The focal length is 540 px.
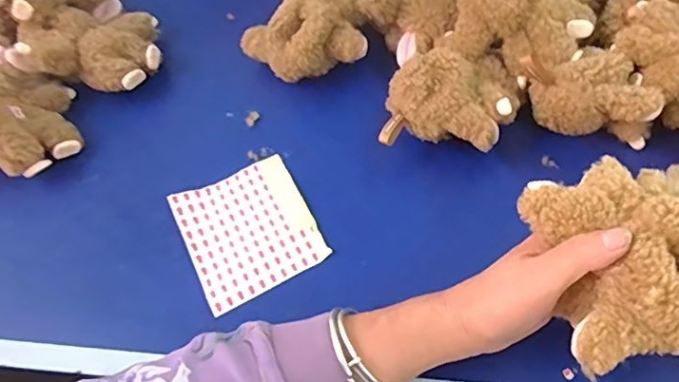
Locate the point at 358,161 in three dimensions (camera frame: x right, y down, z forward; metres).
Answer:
(0.020, -0.026, 0.486)

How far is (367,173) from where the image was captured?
0.477 metres

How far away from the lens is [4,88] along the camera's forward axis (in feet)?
1.818

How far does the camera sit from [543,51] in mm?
440

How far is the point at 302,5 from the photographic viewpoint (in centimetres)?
52.7

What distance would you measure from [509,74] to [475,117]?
0.065 m

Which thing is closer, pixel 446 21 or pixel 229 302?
pixel 229 302

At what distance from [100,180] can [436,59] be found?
0.325 m

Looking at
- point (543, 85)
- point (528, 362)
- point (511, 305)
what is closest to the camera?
point (511, 305)

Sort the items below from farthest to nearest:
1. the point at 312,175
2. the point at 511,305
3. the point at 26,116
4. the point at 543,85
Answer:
1. the point at 26,116
2. the point at 312,175
3. the point at 543,85
4. the point at 511,305

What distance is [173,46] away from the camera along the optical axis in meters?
0.625

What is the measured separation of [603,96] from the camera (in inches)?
15.75

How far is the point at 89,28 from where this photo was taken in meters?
0.584

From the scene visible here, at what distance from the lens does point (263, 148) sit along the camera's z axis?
0.517 metres

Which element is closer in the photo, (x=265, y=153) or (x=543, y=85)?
(x=543, y=85)

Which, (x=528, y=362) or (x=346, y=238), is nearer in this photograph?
(x=528, y=362)

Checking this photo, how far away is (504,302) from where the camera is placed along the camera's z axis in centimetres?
30.2

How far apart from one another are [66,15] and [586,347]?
1.855 feet

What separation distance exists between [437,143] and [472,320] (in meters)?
0.196

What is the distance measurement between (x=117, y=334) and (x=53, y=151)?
191mm

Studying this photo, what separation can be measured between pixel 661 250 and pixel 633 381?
126 mm

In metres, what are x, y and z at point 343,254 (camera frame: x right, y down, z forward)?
(0.006, 0.052, 0.439)

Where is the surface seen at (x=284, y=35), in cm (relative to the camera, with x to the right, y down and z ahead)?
(-4.6, -14.2, 52.4)
